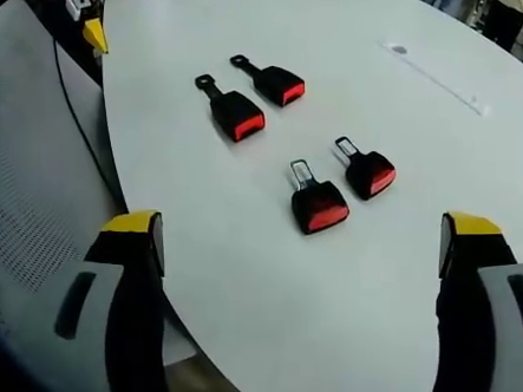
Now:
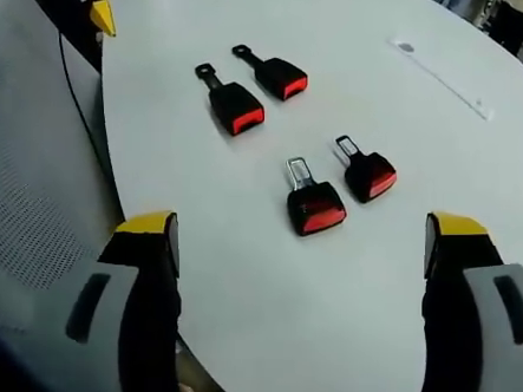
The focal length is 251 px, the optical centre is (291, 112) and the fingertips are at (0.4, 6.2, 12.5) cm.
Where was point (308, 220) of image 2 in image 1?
[312, 218]
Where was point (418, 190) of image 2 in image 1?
[418, 187]
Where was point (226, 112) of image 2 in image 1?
[227, 120]
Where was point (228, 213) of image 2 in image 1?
[233, 216]
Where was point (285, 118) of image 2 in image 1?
[285, 123]
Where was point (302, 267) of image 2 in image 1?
[307, 266]
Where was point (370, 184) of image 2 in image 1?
[370, 181]
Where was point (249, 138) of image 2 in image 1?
[251, 144]
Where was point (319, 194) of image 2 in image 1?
[321, 193]
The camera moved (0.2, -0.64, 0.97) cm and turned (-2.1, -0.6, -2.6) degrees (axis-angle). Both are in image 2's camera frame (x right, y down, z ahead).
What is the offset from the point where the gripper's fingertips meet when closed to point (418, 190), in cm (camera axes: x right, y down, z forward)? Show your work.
Match in image 1: (418, 187)
Lens distortion: too large to triangulate
Estimated depth ~ 29.4 cm
Right of the camera ~ 17.0 cm
Down from the camera ~ 10.5 cm
Offset = (right, down, depth) - fingertips = (17.0, 10.5, 29.4) - (0.4, 6.2, 12.5) = (16.6, 4.3, 16.9) cm
Would the fingertips close on that exact spot? no
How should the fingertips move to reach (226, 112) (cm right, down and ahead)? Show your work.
Match in image 1: (227, 120)
Lens distortion: small
Corrected for the turn = (227, 120) rotated by (2.1, 0.6, 2.6) degrees = (230, 108)
Disparity in x = 230 - 226 = 4 px, too small to triangulate
Estimated depth ~ 30.5 cm
Right of the camera ~ -8.1 cm
Down from the camera ~ 0.0 cm
Offset = (right, down, depth) - fingertips = (-8.1, 0.0, 30.5) - (0.4, 6.2, 12.5) = (-8.5, -6.2, 18.0) cm
Would the fingertips close on that exact spot? no
